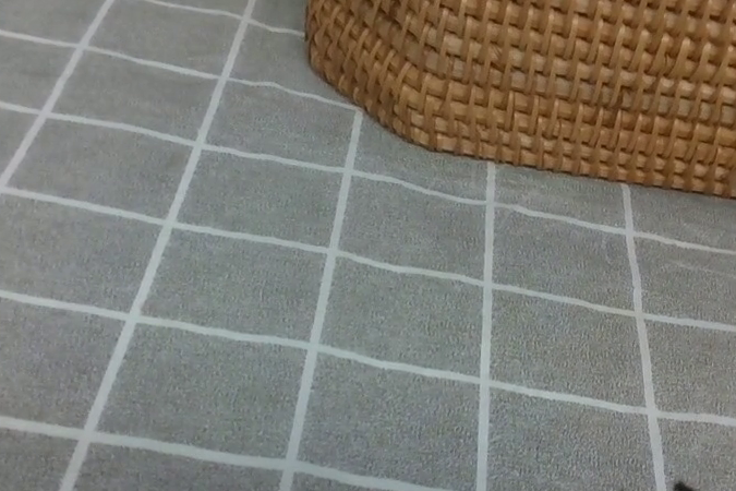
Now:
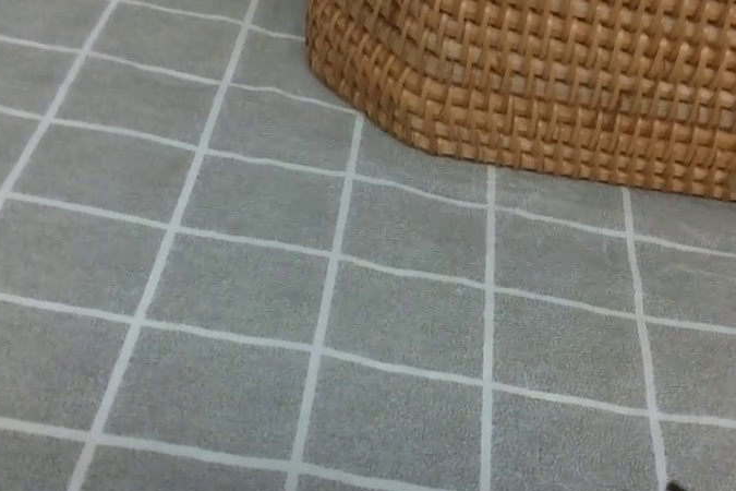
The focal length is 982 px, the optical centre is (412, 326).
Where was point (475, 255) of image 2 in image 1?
[474, 252]
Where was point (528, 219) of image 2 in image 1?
[527, 216]
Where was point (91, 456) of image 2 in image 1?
[84, 454]
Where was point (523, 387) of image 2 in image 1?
[521, 385]
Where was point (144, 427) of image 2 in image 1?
[138, 424]
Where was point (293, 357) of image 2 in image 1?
[290, 354]
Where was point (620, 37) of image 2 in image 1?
[622, 33]
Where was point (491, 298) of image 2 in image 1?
[489, 295]
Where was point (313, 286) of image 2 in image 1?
[310, 282]
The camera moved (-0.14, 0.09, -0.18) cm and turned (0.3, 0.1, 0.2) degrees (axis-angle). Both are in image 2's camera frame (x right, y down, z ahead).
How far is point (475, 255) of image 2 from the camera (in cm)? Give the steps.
In image 1: (474, 252)
Lens distortion: small
Without the rotation = (474, 252) rotated by (-0.3, -0.1, -0.2) degrees = (472, 257)
Parallax in x = 472 - 475 = -3 px, too small to triangulate
Depth ≈ 30.5 cm
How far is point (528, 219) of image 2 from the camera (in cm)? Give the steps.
In image 1: (527, 216)
Lens distortion: small
Without the rotation = (527, 216) rotated by (-0.3, -0.1, -0.2) degrees = (525, 221)
Parallax in x = 525 - 528 = -3 px, too small to triangulate
Depth ≈ 32.2 cm
